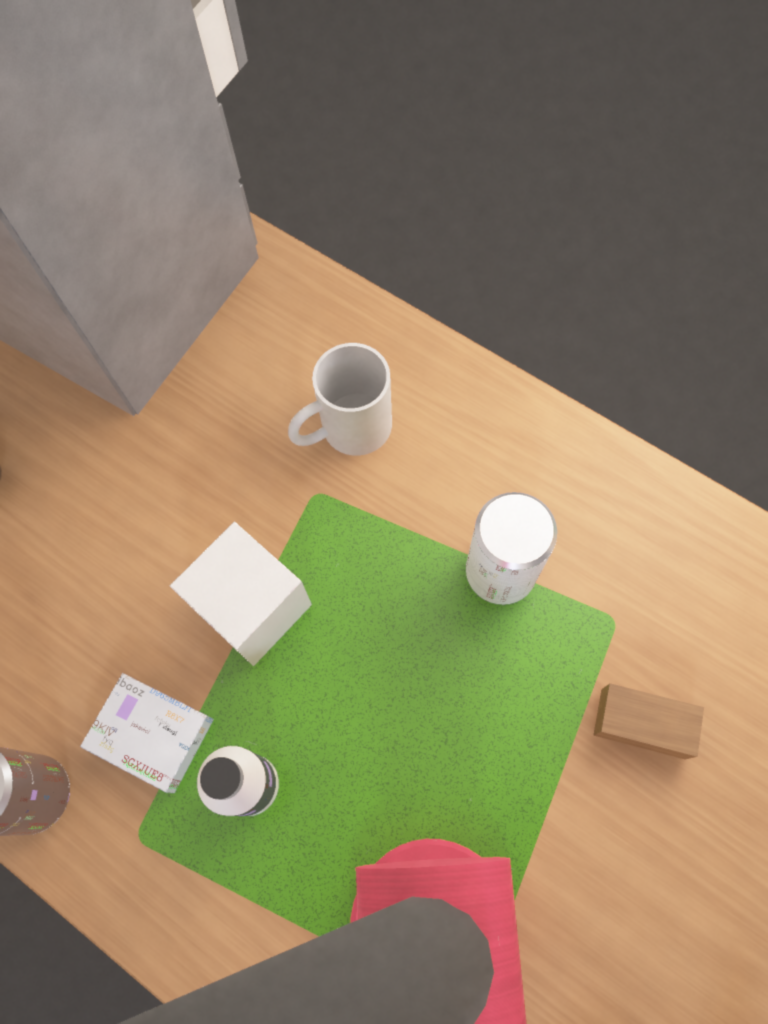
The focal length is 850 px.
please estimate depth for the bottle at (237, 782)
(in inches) 24.3 inches
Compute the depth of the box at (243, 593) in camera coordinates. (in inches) 27.8 inches
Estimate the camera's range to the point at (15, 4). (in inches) 19.8 inches
